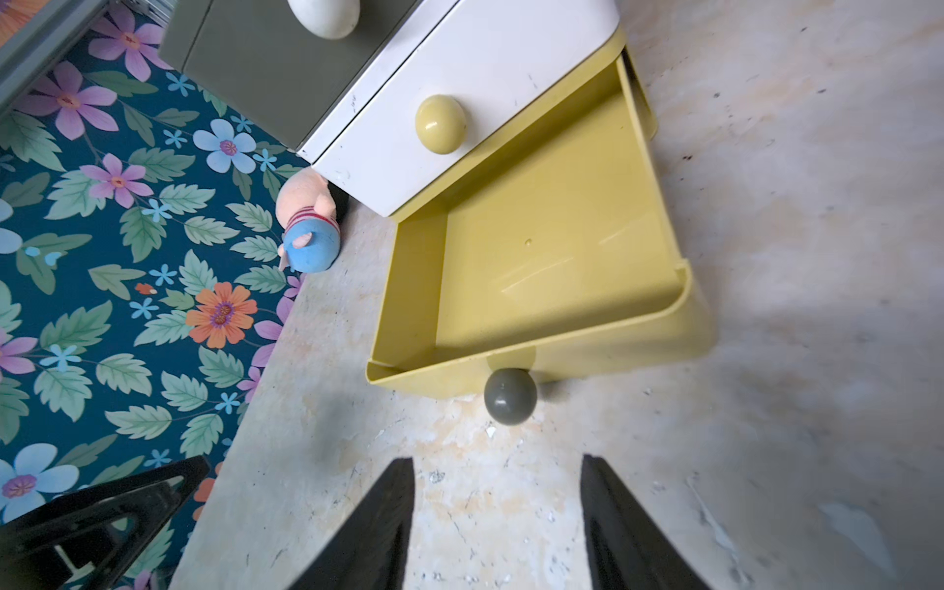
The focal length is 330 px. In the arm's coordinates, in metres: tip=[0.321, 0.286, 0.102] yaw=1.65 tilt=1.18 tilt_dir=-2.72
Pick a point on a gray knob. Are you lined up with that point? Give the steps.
Gray knob: at (509, 398)
Where the gripper would land if it went straight down: (615, 496)
Offset right in the image ≈ -0.029 m
Offset up in the image ≈ 0.039 m
Image right, in the arm's axes = (cos(yaw), sin(yaw)) = (cos(1.65), sin(1.65)) = (-0.079, 0.997)
Image up, in the arm's axes = (-sin(yaw), cos(yaw)) = (-0.997, -0.079)
Move = offset right * image right + offset up * image up = -0.029 * (-0.079, 0.997) + 0.039 * (-0.997, -0.079) = (-0.037, -0.032) m
Target = tip + move = (0.321, 0.286) + (-0.037, -0.032) = (0.284, 0.254) m
Distance to move = sqrt((-0.037)^2 + (-0.032)^2) = 0.049 m
Lined up (within 0.02 m)? 0.049 >= 0.02, so no
